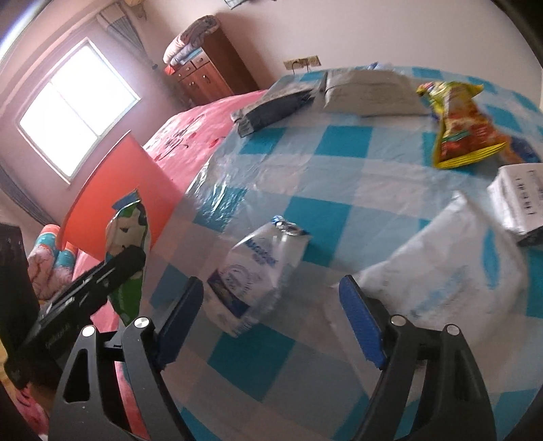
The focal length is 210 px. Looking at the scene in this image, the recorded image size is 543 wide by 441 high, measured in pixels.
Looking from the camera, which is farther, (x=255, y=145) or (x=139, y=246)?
(x=255, y=145)

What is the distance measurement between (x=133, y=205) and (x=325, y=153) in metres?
0.19

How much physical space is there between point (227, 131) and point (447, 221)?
2.157ft

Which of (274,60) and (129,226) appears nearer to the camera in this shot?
(129,226)

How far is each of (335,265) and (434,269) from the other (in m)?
0.07

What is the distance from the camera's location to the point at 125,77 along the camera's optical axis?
62.46 inches

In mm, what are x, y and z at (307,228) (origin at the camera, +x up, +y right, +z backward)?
(-3, 28, -171)

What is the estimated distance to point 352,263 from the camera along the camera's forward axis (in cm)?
14.0

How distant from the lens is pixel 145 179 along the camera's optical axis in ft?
0.80

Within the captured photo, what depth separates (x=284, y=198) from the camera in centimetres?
19.9

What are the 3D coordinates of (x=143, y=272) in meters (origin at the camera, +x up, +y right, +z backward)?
(-0.037, -0.099, -0.134)

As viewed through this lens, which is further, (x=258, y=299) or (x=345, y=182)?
(x=345, y=182)

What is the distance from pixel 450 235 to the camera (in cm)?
9.4

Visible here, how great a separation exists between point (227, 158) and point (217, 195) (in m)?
0.07

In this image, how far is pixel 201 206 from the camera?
251 millimetres

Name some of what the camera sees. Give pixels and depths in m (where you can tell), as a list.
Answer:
- bin [126, 190]
- blue checked tablecloth [339, 163]: 0.193 m
- dark silver pouch [272, 105]: 0.264 m
- yellow-red snack bag [465, 132]
- white printed packet [523, 197]
- grey flat packet [367, 92]: 0.198 m

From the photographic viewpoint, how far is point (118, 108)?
69.96 inches

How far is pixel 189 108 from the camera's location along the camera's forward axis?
2285 millimetres
